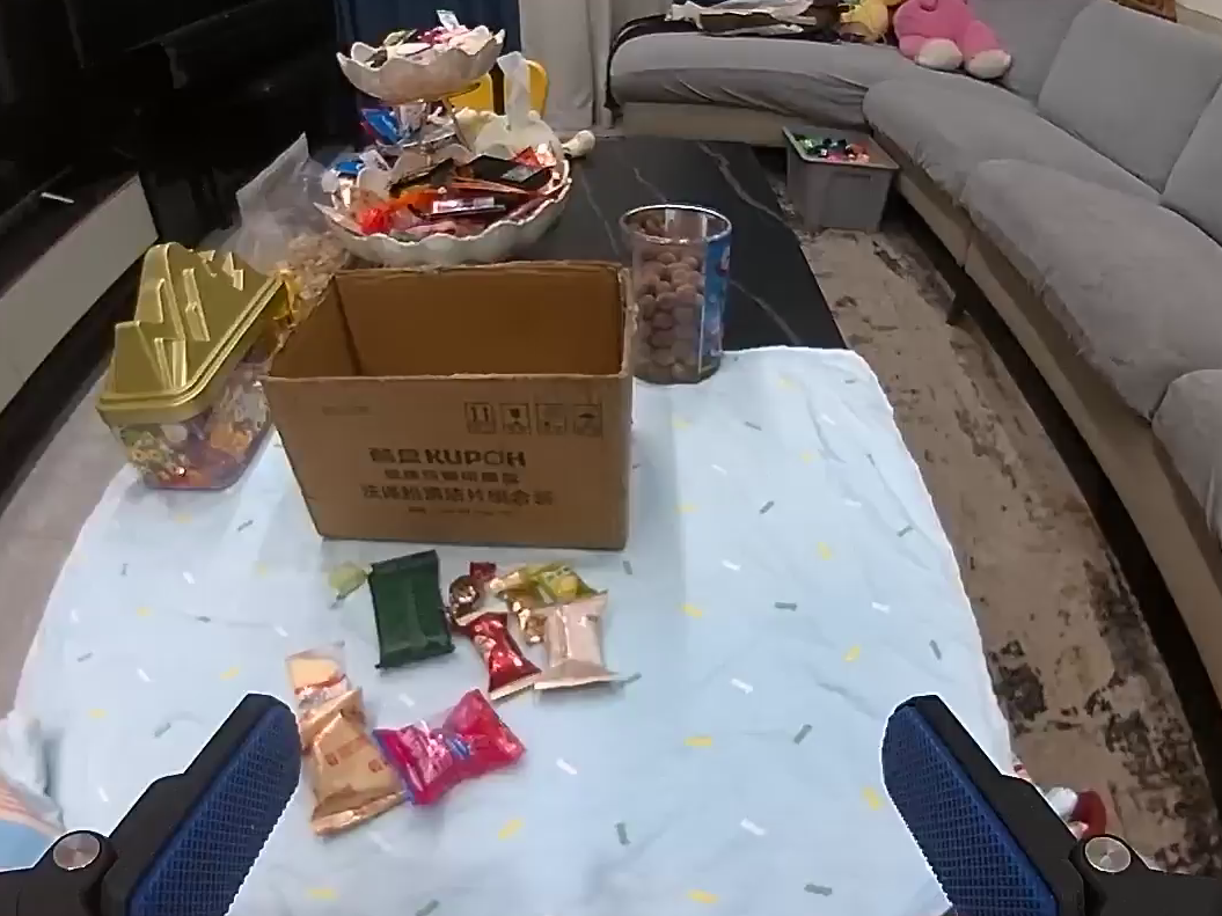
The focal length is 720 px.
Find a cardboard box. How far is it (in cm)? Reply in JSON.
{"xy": [437, 403], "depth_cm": 41.3}
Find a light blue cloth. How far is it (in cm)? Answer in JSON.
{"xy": [694, 832], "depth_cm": 35.3}
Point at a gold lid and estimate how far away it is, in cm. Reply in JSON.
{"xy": [205, 308], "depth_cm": 53.2}
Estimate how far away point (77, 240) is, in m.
1.276
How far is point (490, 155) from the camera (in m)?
0.822
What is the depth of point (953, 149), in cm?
126.2
